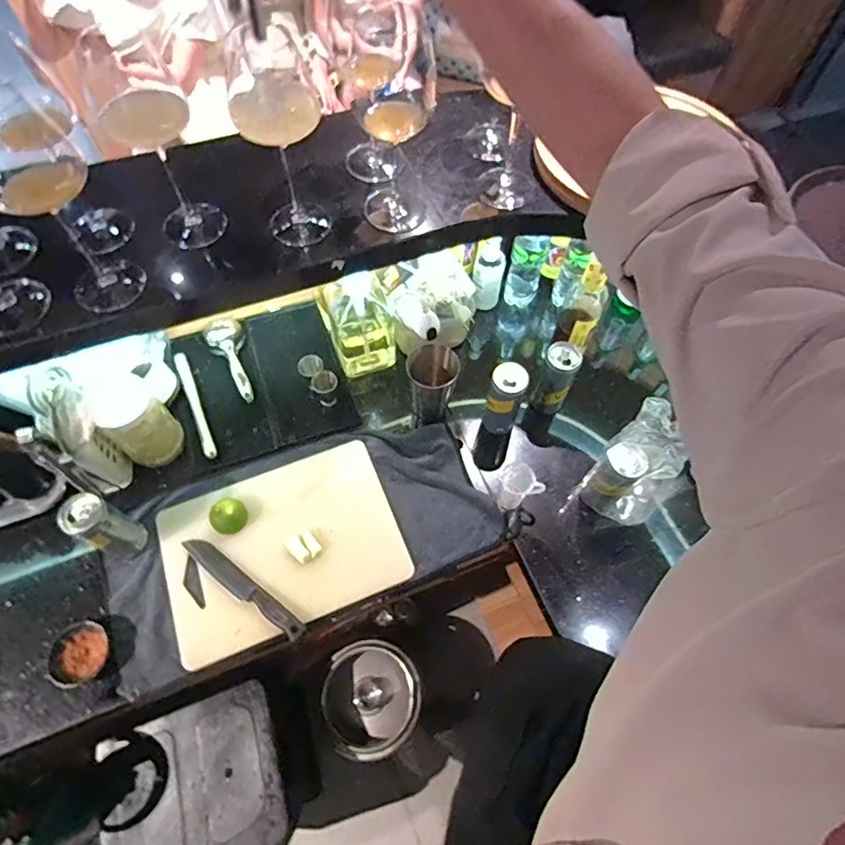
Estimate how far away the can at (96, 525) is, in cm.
72.5
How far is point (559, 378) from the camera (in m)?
0.84
